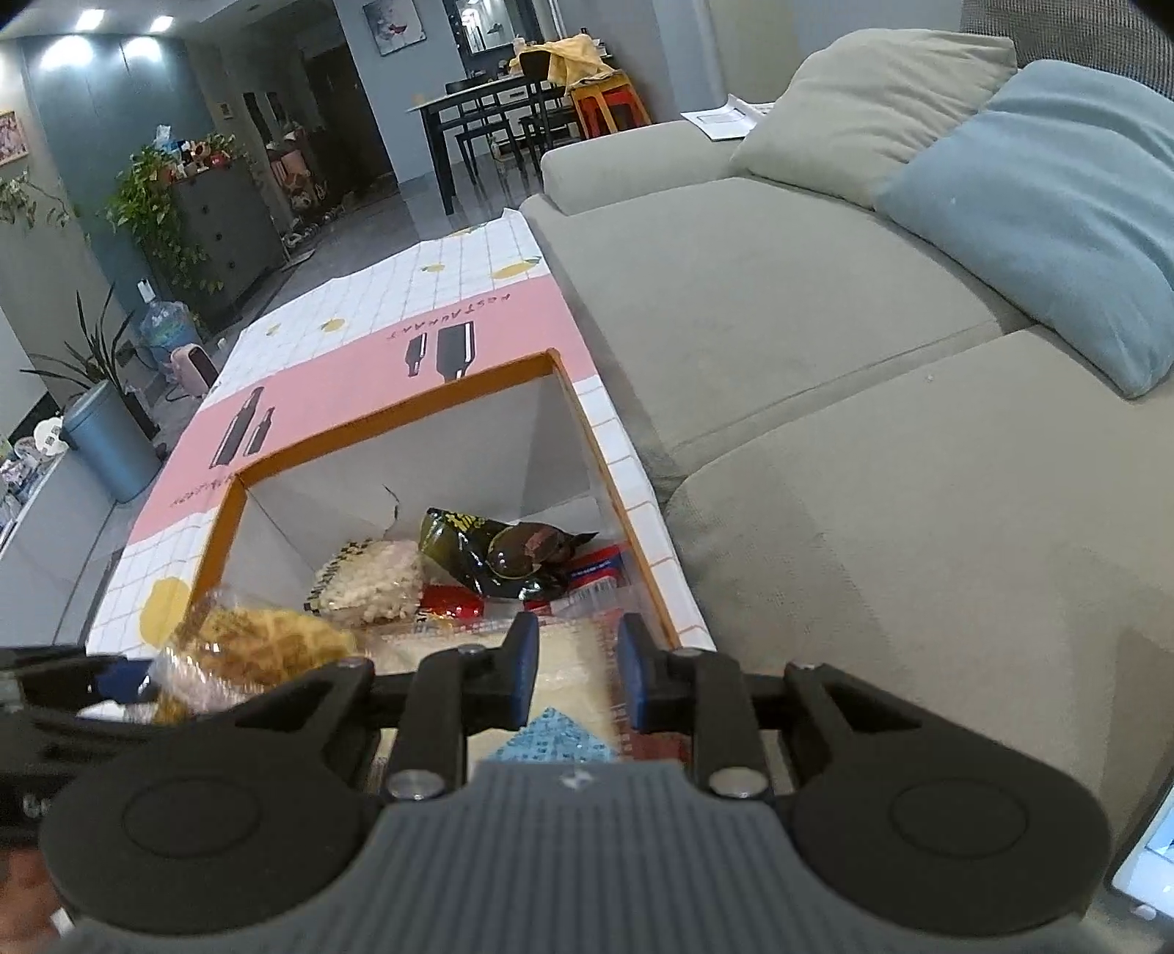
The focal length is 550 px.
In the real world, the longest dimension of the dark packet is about 82 millimetres.
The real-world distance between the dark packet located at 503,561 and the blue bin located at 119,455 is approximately 1894 millimetres.
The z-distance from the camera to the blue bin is 1398 millimetres.
